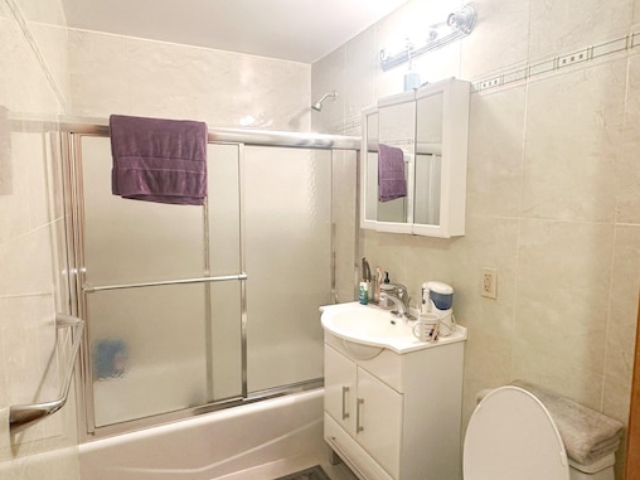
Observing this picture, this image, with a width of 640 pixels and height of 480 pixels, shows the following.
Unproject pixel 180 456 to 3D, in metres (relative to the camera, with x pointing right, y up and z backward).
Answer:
(-0.75, -1.15, -1.96)

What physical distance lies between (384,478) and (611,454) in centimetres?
84

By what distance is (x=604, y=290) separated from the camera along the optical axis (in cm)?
119

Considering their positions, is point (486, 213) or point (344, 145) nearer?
point (486, 213)

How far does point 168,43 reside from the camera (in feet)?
7.92

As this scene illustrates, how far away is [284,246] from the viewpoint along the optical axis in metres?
2.37

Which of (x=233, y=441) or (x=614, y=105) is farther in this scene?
(x=233, y=441)

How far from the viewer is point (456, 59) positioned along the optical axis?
5.40 feet

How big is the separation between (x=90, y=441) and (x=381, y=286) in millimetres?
1670

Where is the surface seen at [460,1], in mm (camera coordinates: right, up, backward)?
(607, 1037, -1610)

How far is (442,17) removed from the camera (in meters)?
1.70

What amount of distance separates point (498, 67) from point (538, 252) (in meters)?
0.74

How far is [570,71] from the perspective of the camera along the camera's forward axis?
1.24 meters

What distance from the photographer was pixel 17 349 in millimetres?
766

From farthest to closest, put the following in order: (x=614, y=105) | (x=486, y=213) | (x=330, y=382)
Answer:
(x=330, y=382)
(x=486, y=213)
(x=614, y=105)

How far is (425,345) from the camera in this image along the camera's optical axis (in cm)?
154

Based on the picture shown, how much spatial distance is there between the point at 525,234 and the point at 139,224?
186 cm

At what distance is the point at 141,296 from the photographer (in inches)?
79.2

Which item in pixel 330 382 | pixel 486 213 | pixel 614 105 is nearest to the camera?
pixel 614 105

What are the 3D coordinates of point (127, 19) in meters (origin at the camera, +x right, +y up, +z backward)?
(-1.12, 1.28, -2.09)

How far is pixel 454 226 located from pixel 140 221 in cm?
161

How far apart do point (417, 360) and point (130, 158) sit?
5.08 ft
